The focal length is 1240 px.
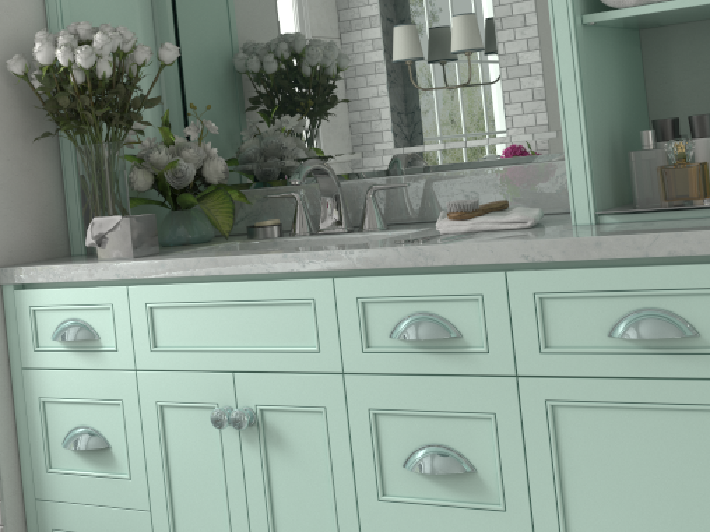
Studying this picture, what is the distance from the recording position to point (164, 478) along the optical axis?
306 centimetres

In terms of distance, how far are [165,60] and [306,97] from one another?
46 cm

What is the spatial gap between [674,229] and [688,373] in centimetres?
27

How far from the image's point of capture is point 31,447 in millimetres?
3286

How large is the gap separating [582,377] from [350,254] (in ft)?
1.80

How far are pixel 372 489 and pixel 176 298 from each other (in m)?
0.65

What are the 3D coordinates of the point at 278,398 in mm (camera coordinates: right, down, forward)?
(-175, 301, 2856)

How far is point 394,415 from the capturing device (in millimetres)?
2714

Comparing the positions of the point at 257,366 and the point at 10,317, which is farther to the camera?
the point at 10,317

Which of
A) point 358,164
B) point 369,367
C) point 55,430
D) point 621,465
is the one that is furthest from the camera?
point 358,164

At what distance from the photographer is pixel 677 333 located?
7.74ft

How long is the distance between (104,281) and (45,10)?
0.87m

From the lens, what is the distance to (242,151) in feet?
12.1

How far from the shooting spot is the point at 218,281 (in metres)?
2.95

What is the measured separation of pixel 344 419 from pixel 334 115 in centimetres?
107

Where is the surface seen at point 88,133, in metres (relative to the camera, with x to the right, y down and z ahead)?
(-0.77, -0.38, 3.52)

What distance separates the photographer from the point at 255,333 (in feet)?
9.43

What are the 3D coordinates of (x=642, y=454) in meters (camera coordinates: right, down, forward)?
(0.54, 0.35, 2.45)

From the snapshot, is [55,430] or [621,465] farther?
[55,430]

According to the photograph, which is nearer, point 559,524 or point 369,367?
point 559,524

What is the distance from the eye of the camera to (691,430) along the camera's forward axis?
2.40 metres

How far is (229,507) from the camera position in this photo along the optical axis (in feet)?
9.73

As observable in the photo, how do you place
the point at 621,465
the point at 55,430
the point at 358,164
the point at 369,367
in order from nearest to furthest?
1. the point at 621,465
2. the point at 369,367
3. the point at 55,430
4. the point at 358,164
